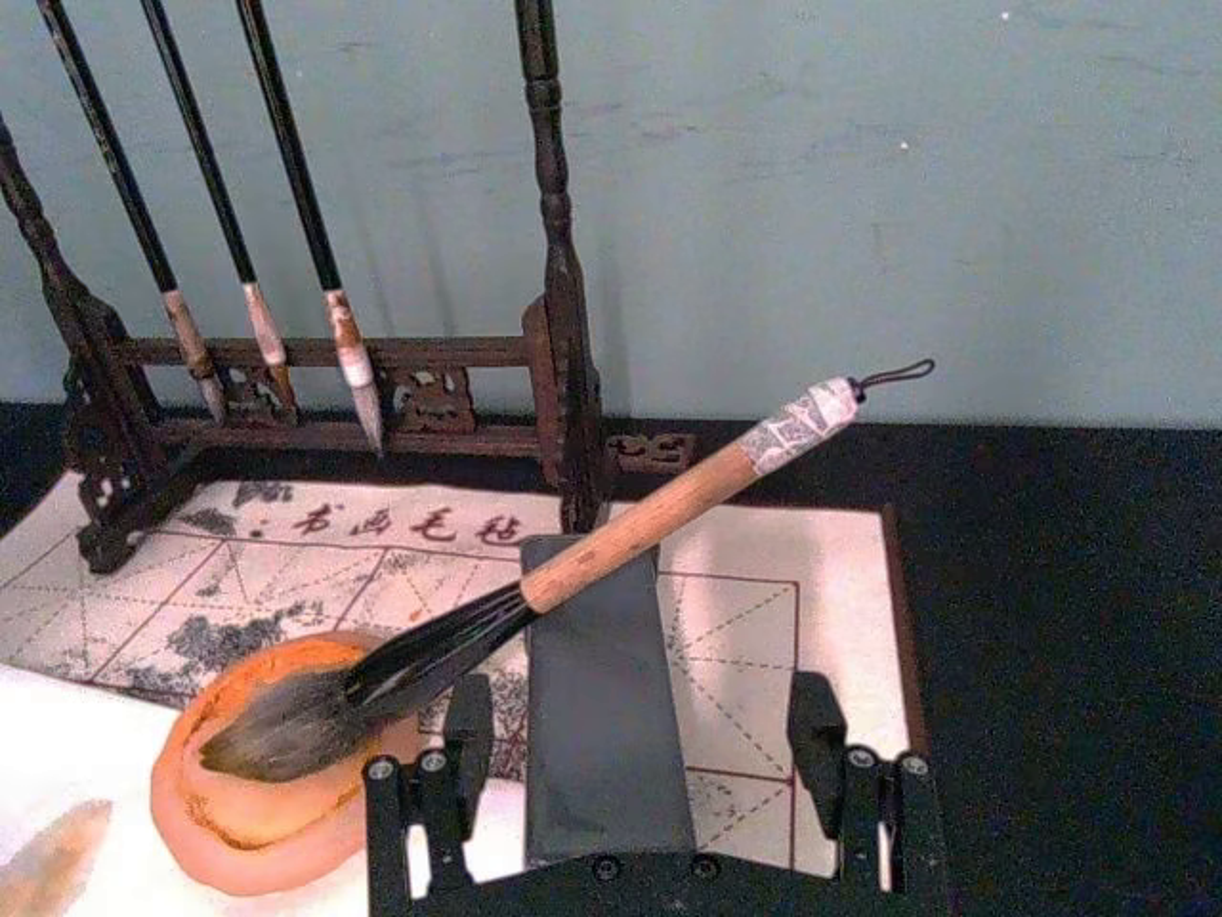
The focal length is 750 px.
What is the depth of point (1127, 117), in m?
0.341
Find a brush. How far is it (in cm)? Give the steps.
Location: (308, 721)
Edges: (217, 771), (853, 420)
Size in pixels = √((853 - 217)² + (771 - 420)²) = 726 px
Physical size ≈ 23.1 cm
Distance from the camera = focal length · physical size / size in pixels = 750 · 23.1 / 726 = 23.9 cm
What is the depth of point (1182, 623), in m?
0.301
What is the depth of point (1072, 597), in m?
0.319
